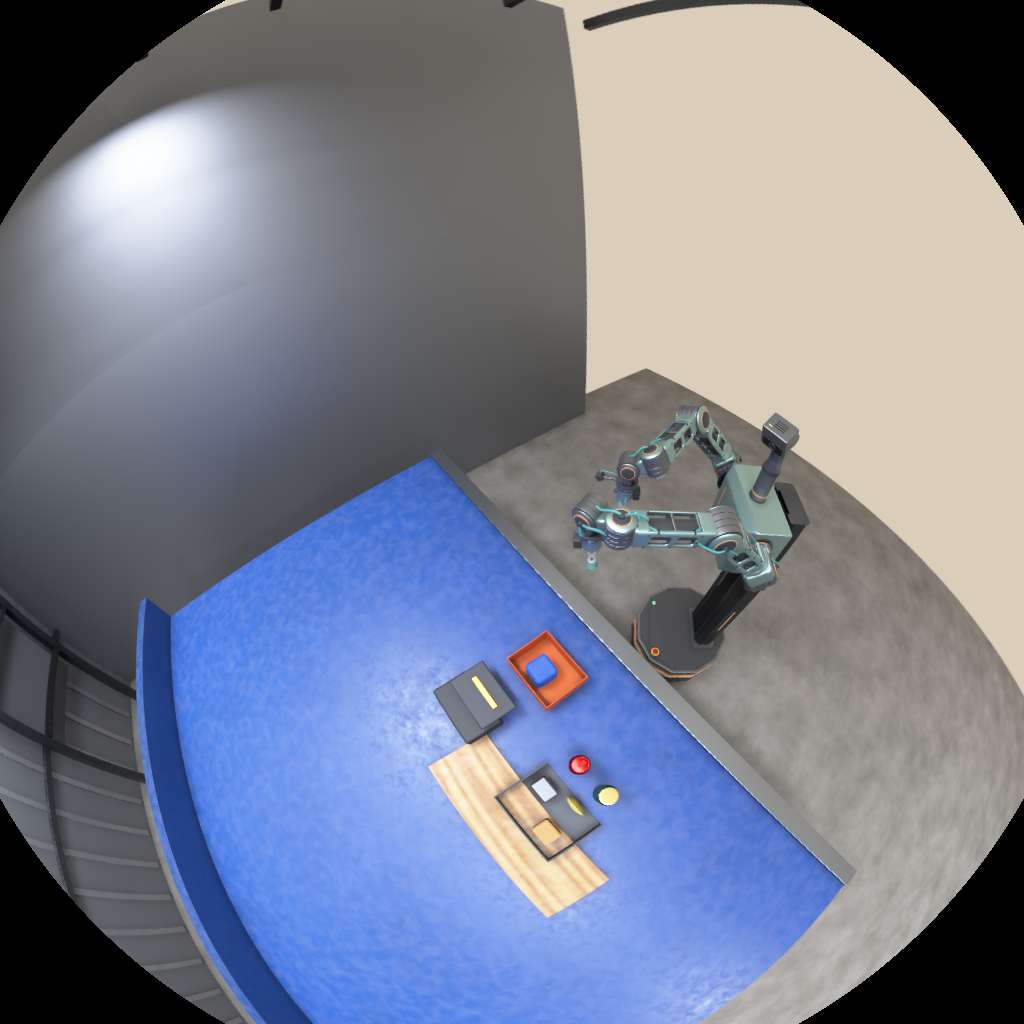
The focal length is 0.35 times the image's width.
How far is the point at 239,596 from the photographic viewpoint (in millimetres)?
1428

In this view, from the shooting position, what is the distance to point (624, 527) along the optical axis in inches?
27.58

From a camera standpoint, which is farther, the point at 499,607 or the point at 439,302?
the point at 439,302

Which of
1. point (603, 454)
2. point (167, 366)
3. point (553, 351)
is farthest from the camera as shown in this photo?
point (603, 454)

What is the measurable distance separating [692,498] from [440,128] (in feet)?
10.98

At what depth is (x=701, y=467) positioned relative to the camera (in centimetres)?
297.9

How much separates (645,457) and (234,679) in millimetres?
1869

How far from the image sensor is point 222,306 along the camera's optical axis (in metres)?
1.25

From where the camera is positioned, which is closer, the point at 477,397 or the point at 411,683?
the point at 411,683

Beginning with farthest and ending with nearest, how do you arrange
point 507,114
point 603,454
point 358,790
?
point 603,454 > point 507,114 > point 358,790

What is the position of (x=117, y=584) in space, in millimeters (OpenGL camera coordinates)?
(-3083, -567, -1463)

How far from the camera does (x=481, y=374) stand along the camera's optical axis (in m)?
2.64

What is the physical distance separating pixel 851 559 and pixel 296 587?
13.413ft

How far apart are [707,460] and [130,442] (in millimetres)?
4597

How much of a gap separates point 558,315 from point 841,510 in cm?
333.2

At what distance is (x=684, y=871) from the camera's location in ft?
1.93

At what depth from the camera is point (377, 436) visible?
242.8 cm

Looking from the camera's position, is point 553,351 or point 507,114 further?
point 553,351

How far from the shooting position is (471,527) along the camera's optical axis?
62.85 inches

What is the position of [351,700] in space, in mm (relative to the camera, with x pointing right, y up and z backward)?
(-597, -702, -1094)

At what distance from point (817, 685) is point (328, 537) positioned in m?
3.18

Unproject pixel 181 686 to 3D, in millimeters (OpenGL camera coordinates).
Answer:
(-1676, -885, -1071)

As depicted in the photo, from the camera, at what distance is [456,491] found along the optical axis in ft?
5.78
